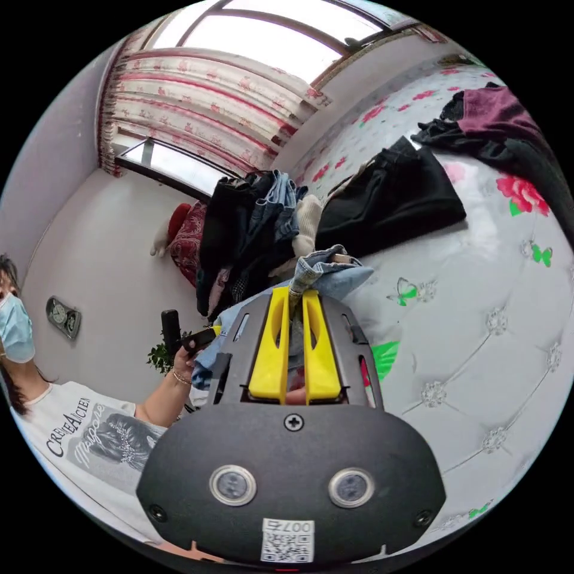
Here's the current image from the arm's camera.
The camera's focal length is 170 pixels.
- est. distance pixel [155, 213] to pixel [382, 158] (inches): 78
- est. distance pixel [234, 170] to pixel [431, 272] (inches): 66
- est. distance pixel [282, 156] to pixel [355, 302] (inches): 59
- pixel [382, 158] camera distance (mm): 272
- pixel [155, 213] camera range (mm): 1324
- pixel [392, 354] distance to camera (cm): 21
